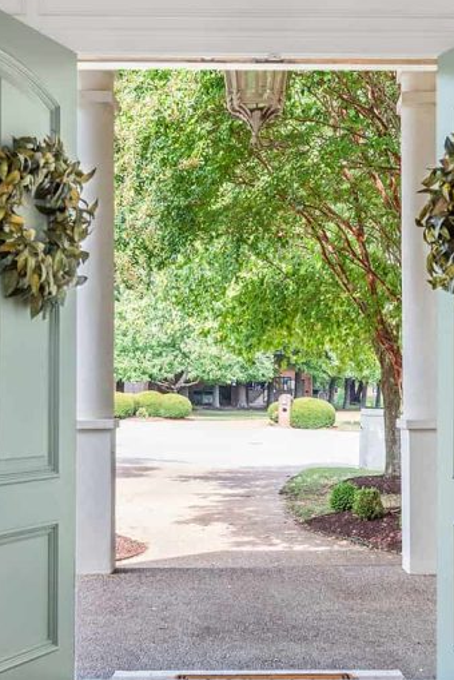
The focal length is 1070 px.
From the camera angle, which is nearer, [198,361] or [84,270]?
[84,270]

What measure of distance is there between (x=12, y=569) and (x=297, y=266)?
5980 mm

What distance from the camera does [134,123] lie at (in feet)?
31.3

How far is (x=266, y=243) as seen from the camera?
30.7 ft

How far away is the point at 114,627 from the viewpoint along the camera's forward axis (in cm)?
544

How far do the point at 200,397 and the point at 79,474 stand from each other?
14705 mm

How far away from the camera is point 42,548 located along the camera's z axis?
402 centimetres

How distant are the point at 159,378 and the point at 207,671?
13290mm

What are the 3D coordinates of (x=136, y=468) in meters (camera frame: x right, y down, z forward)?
(-1.12, 1.59, 13.26)

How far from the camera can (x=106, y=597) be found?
615 centimetres

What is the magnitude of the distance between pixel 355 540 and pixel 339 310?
2084 mm

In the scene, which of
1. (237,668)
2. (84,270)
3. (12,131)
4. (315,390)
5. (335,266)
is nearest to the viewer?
(12,131)

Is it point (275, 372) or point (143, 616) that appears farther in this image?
point (275, 372)

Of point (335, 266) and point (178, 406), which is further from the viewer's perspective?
point (178, 406)

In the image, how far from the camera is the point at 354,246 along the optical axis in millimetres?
8933

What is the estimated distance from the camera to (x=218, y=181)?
8845 millimetres

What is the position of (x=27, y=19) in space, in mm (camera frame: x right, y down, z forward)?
(-805, -1294, 4330)

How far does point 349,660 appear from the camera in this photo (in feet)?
15.8

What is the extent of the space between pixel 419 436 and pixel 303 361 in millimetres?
7881

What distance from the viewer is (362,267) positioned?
9.02m

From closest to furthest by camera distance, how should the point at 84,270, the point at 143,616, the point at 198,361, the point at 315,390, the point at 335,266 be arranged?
the point at 143,616 → the point at 84,270 → the point at 335,266 → the point at 198,361 → the point at 315,390

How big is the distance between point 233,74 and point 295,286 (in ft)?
9.28

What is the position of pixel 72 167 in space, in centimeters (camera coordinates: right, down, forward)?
(-58, -64, 401)
